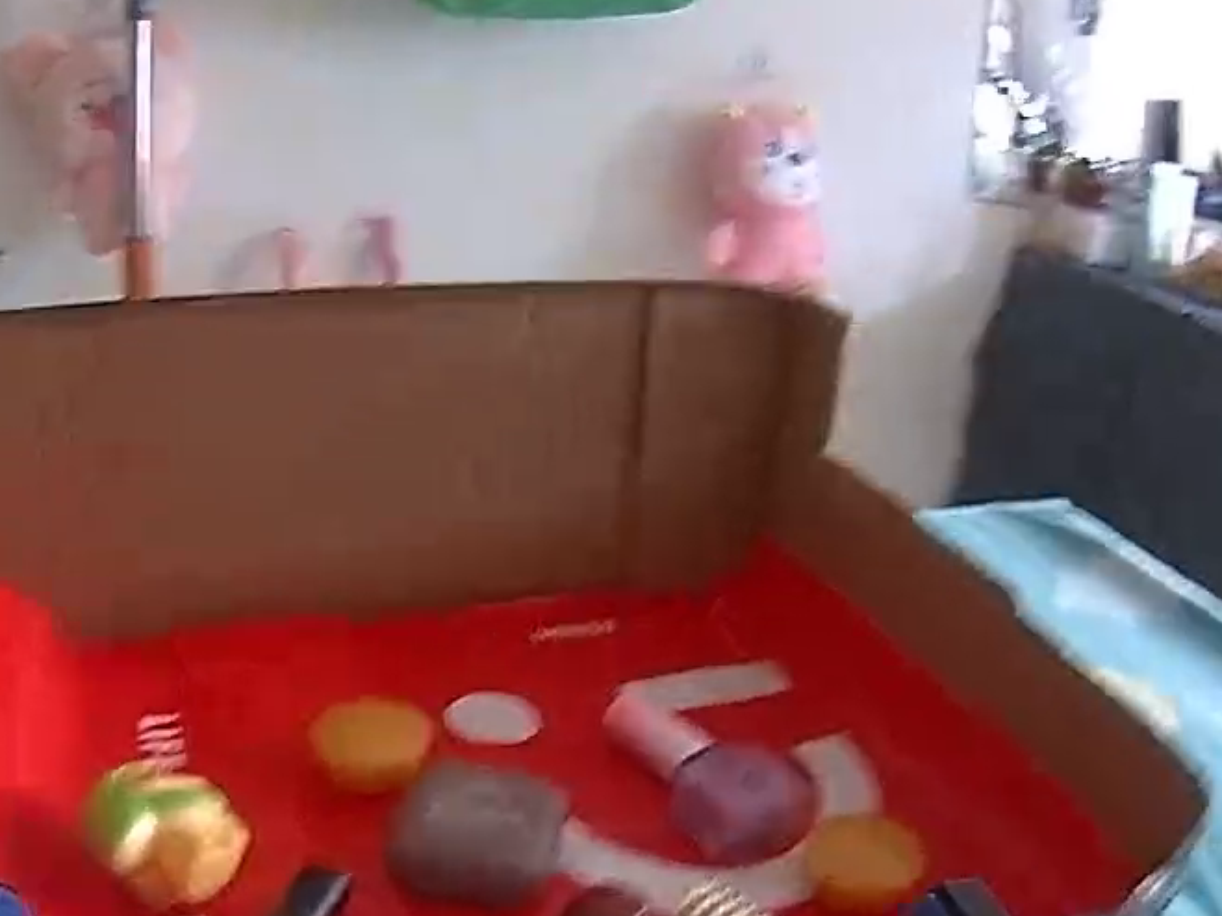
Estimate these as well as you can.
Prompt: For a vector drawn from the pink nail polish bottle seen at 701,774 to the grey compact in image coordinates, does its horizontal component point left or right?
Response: left

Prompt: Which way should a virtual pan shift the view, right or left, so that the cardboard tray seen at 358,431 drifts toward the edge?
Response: right

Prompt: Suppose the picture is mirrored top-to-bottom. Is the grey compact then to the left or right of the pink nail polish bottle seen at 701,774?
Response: left

